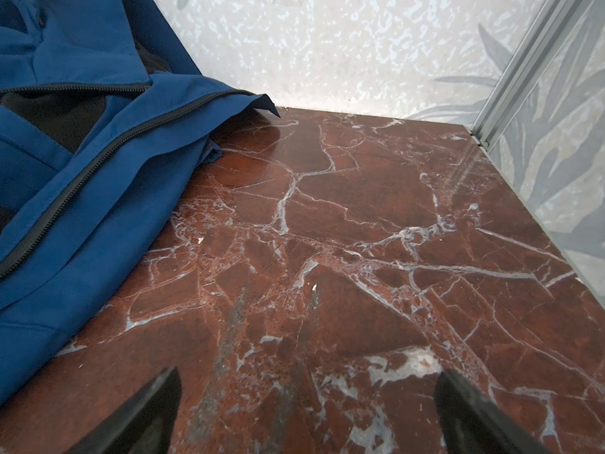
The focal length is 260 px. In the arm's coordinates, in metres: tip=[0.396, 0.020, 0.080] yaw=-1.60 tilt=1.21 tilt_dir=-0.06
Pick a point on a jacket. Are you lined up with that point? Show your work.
Jacket: pixel (44, 247)
Going straight down, the gripper lands at: (289, 420)
Error right in the picture ≈ -0.158 m
Error up in the picture ≈ 0.077 m
Picture right, in the arm's axes = (cos(yaw), sin(yaw)) = (cos(-1.60), sin(-1.60)) = (-0.029, -1.000)
Picture up, in the arm's axes = (-sin(yaw), cos(yaw)) = (1.000, -0.029)
Move = error right × picture right + error up × picture up = -0.158 × (-0.029, -1.000) + 0.077 × (1.000, -0.029) = (0.082, 0.156) m
Target = tip + move = (0.396, 0.020) + (0.082, 0.156) = (0.478, 0.176) m
Length of the move = √(0.082² + 0.156²) = 0.176 m
Lined up (within 0.02 m)? 0.176 ≥ 0.02, so no
